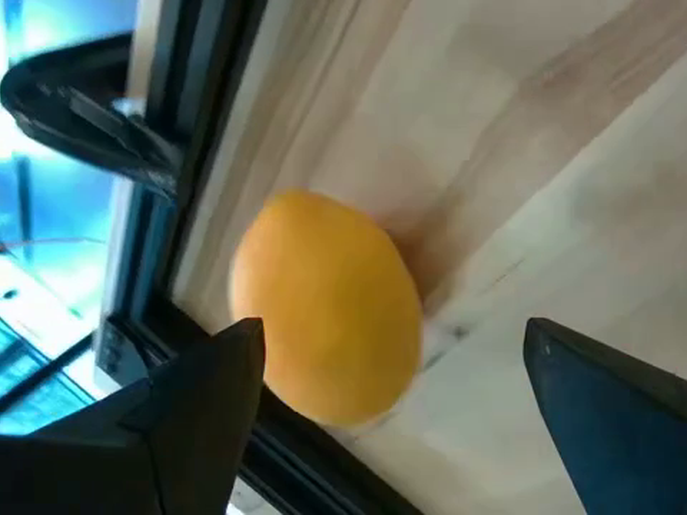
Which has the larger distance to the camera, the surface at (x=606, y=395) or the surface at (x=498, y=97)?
The surface at (x=498, y=97) sits farther back.
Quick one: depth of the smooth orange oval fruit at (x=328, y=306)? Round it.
Somewhere near 13 centimeters.
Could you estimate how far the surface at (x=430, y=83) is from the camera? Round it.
Its depth is about 12 centimeters.
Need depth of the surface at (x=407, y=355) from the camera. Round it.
Somewhere near 14 centimeters.
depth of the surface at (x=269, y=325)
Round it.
The surface at (x=269, y=325) sits about 13 centimeters away.
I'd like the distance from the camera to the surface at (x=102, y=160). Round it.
Approximately 15 centimeters.
